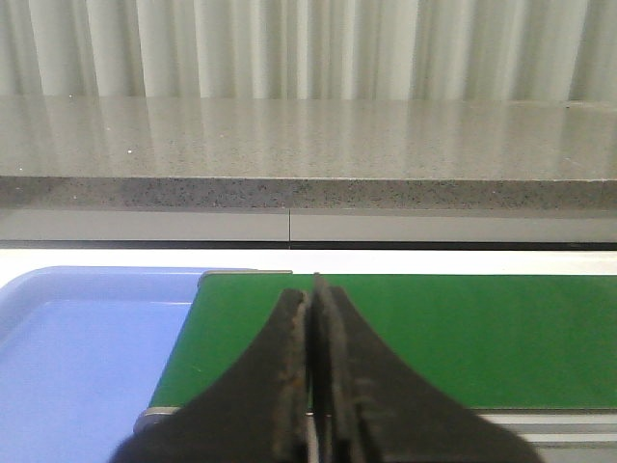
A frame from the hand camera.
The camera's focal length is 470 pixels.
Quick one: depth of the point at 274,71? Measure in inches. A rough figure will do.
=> ~41 in
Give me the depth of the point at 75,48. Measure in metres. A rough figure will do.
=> ~1.04 m
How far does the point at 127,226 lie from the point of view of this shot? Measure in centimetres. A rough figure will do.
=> ~60 cm
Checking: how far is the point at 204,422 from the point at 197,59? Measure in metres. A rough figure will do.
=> ~1.06 m
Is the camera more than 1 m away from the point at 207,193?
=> no
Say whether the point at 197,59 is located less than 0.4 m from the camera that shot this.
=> no
